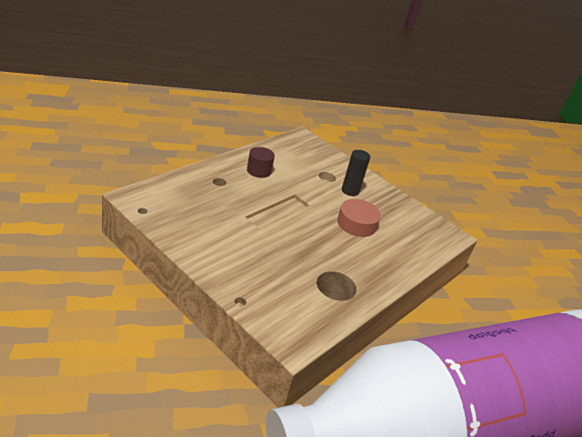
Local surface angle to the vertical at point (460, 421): 45°
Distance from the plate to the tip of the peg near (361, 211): 1 centimetre
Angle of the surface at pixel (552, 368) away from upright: 69°
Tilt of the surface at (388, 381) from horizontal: 28°
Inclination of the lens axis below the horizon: 37°
